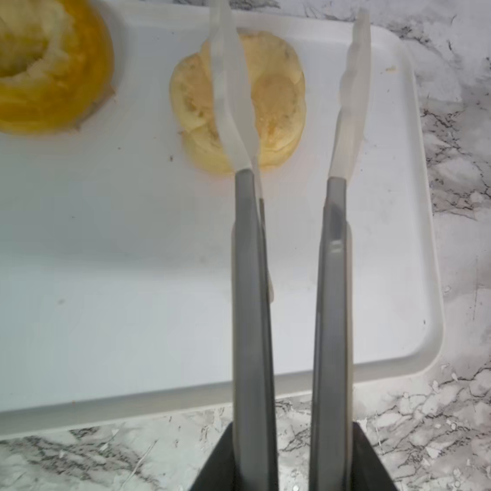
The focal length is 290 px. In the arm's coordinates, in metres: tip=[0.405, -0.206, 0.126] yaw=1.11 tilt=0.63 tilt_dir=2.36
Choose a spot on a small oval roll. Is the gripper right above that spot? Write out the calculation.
Small oval roll: at (20, 57)
Spot straight below the gripper: (252, 366)
Error right in the image ≈ -0.141 m
Error up in the image ≈ 0.177 m
Image right, in the arm's axes = (cos(yaw), sin(yaw)) = (cos(1.11), sin(1.11)) = (0.445, 0.896)
Image up, in the arm's axes = (-sin(yaw), cos(yaw)) = (-0.896, 0.445)
Move = error right · image right + error up · image up = -0.141 · (0.445, 0.896) + 0.177 · (-0.896, 0.445) = (-0.221, -0.048) m
New position = tip + move = (0.405, -0.206) + (-0.221, -0.048) = (0.184, -0.254) m
Distance to move = √((-0.221)² + (-0.048)²) = 0.226 m
Lined up (within 0.02 m)? 0.226 ≥ 0.02, so no
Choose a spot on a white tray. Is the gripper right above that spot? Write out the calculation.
White tray: at (46, 253)
Spot straight below the gripper: (252, 366)
Error right in the image ≈ -0.134 m
Error up in the image ≈ 0.072 m
Image right, in the arm's axes = (cos(yaw), sin(yaw)) = (cos(1.11), sin(1.11)) = (0.445, 0.896)
Image up, in the arm's axes = (-sin(yaw), cos(yaw)) = (-0.896, 0.445)
Move = error right · image right + error up · image up = -0.134 · (0.445, 0.896) + 0.072 · (-0.896, 0.445) = (-0.124, -0.088) m
New position = tip + move = (0.405, -0.206) + (-0.124, -0.088) = (0.281, -0.294) m
Distance to move = √((-0.124)² + (-0.088)²) = 0.152 m
Lined up (within 0.02 m)? 0.152 ≥ 0.02, so no
